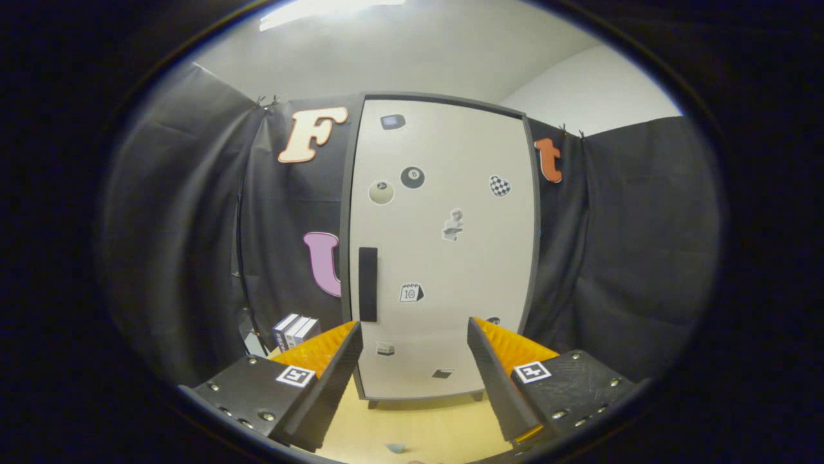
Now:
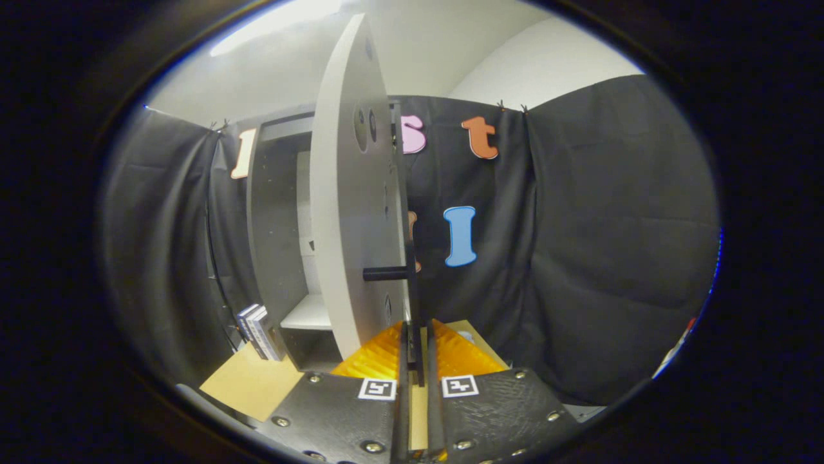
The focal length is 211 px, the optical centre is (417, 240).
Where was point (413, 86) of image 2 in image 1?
[462, 96]
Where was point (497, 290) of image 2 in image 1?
[544, 311]
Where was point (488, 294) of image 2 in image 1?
[536, 315]
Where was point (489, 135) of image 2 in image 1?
[556, 158]
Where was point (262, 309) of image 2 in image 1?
[306, 322]
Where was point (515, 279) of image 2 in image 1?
[560, 301]
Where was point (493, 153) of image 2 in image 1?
[558, 177]
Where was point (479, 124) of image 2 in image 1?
[548, 146]
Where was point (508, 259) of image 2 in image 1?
[558, 281]
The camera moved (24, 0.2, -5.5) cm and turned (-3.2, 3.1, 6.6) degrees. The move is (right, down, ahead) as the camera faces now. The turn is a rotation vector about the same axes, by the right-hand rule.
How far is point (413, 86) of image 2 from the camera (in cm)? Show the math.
In image 1: (462, 96)
Lens distortion: too large to triangulate
Depth by eye ≈ 177.7 cm
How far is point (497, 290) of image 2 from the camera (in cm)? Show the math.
In image 1: (544, 311)
Lens distortion: too large to triangulate
Depth by eye ≈ 101.4 cm
